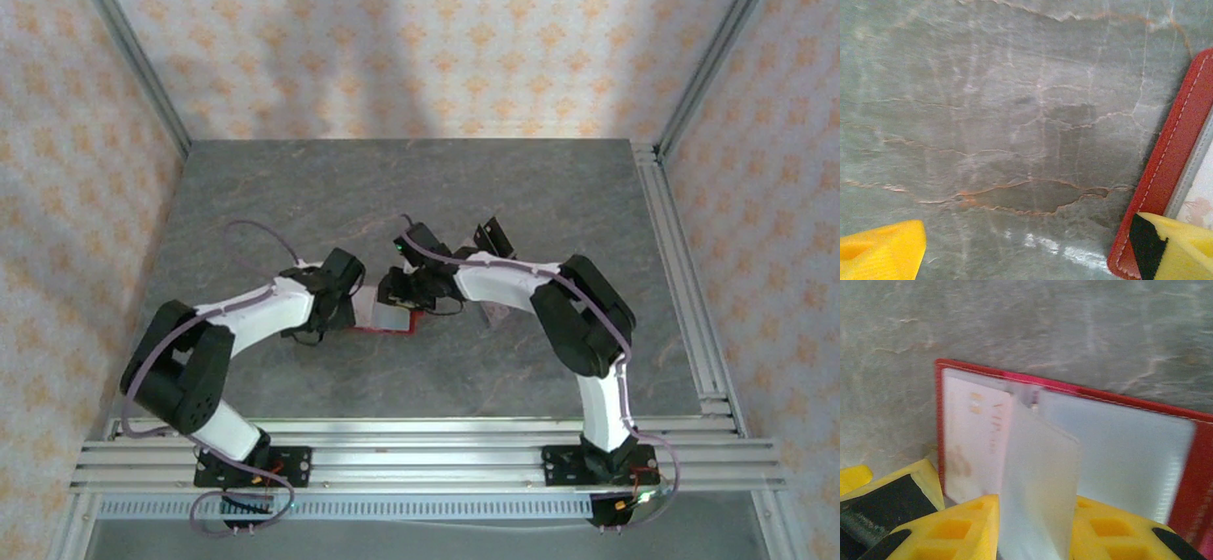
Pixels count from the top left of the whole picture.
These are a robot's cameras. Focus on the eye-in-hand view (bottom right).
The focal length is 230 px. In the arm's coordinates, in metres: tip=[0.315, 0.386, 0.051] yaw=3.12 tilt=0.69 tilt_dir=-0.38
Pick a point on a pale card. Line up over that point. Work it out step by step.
Pale card: at (1041, 472)
Spot straight below the gripper: (1037, 497)
Offset right in the picture ≈ 0.001 m
Offset up in the picture ≈ 0.011 m
Picture right, in the arm's axes = (cos(yaw), sin(yaw)) = (cos(3.12), sin(3.12)) = (-1.000, 0.022)
Picture up, in the arm's axes = (-sin(yaw), cos(yaw)) = (-0.022, -1.000)
Move = offset right × picture right + offset up × picture up = 0.001 × (-1.000, 0.022) + 0.011 × (-0.022, -1.000) = (-0.001, -0.011) m
New position = tip + move = (0.315, 0.386) + (-0.001, -0.011) = (0.314, 0.375) m
Length of the move = √((-0.001)² + (-0.011)²) = 0.011 m
Lined up to begin with (within 0.02 m)? 0.011 < 0.02, so yes
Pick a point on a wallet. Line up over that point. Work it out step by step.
Wallet: at (1193, 478)
Spot straight below the gripper: (1037, 497)
Offset right in the picture ≈ 0.053 m
Offset up in the picture ≈ 0.016 m
Picture right, in the arm's axes = (cos(yaw), sin(yaw)) = (cos(3.12), sin(3.12)) = (-1.000, 0.022)
Picture up, in the arm's axes = (-sin(yaw), cos(yaw)) = (-0.022, -1.000)
Move = offset right × picture right + offset up × picture up = 0.053 × (-1.000, 0.022) + 0.016 × (-0.022, -1.000) = (-0.053, -0.015) m
New position = tip + move = (0.315, 0.386) + (-0.053, -0.015) = (0.262, 0.371) m
Length of the move = √((-0.053)² + (-0.015)²) = 0.055 m
Lined up to begin with (within 0.02 m)? 0.055 ≥ 0.02, so no
